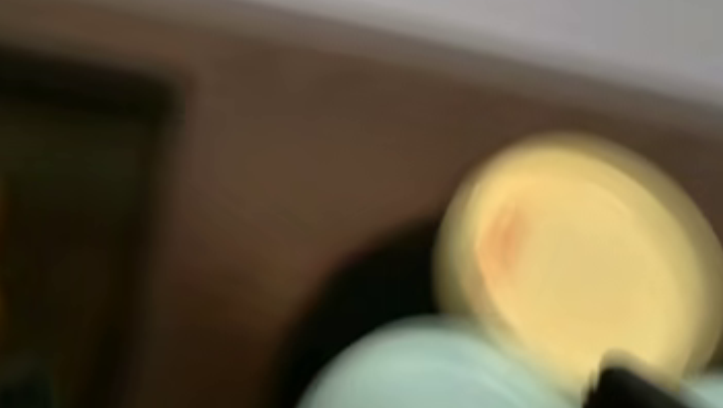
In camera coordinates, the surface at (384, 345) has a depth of 16.4 inches.
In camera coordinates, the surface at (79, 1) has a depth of 23.4 inches.
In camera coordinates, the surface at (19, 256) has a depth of 15.9 inches.
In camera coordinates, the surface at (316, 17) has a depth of 25.0 inches.
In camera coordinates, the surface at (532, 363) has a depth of 17.5 inches.
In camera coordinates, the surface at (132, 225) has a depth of 17.5 inches.
